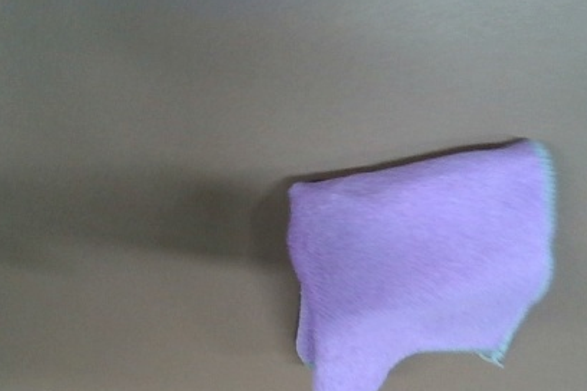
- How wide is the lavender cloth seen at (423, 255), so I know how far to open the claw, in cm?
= 11.3
